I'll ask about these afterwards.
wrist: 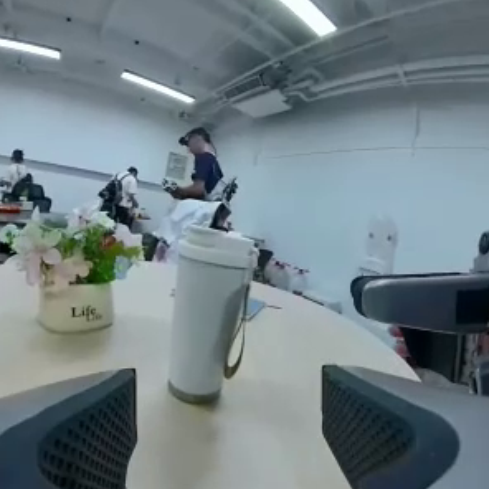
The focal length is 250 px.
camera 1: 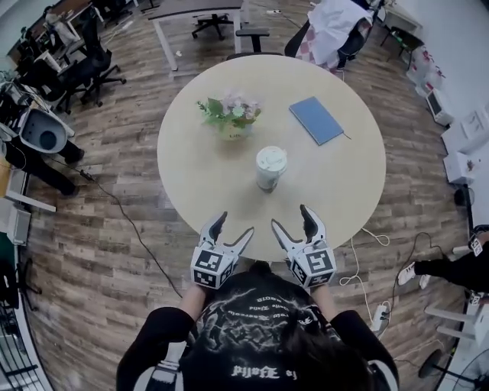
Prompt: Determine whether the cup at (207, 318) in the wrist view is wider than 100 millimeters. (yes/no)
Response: No.

